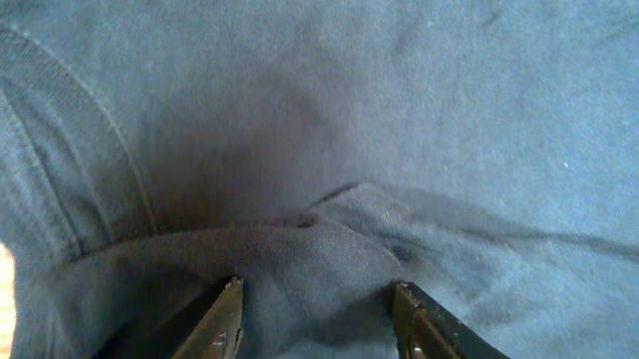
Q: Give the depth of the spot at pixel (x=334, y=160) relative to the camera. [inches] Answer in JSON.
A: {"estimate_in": 4.8}
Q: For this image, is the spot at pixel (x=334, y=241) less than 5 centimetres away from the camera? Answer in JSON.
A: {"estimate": false}
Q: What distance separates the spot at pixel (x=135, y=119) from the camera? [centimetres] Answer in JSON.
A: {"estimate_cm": 11.0}
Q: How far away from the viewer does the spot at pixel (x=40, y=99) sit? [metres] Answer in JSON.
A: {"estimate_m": 0.105}
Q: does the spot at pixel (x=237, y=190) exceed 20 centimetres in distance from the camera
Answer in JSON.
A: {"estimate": false}
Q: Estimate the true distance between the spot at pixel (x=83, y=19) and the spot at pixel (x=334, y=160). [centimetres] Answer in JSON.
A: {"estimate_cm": 9.7}
